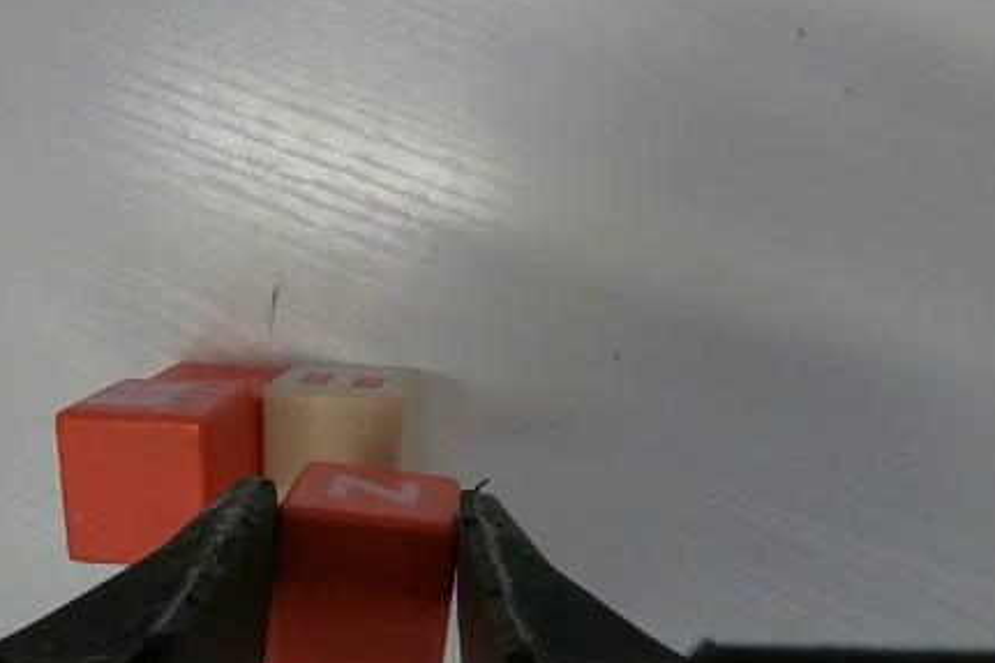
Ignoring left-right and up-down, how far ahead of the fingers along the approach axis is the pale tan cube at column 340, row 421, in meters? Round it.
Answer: Roughly 0.04 m.
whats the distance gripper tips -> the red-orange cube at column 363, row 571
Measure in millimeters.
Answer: Roughly 11 mm.
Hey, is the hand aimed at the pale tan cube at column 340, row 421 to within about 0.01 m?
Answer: No.
